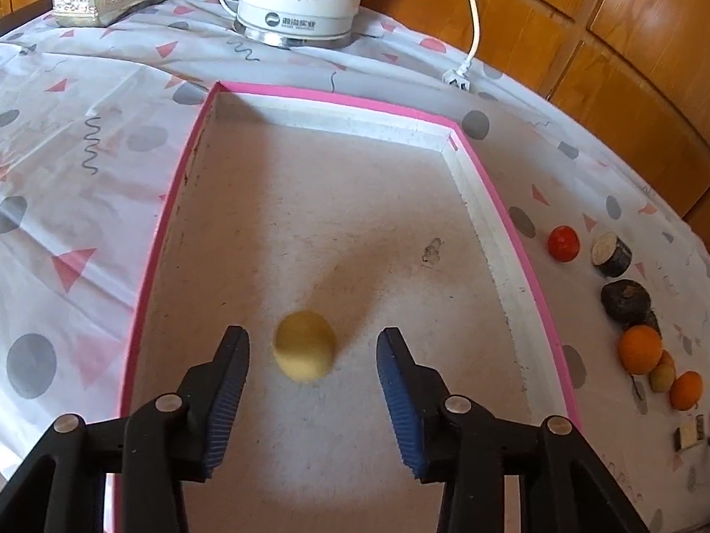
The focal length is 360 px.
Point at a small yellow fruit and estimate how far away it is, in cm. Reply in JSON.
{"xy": [304, 345], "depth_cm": 13.3}
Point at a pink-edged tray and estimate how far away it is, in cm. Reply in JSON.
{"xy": [484, 187], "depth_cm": 21.1}
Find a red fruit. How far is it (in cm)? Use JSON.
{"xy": [562, 243], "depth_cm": 21.9}
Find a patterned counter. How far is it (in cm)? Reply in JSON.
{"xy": [26, 164], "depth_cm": 18.4}
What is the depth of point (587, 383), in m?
0.164
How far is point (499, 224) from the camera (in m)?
0.194
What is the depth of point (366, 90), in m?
0.294
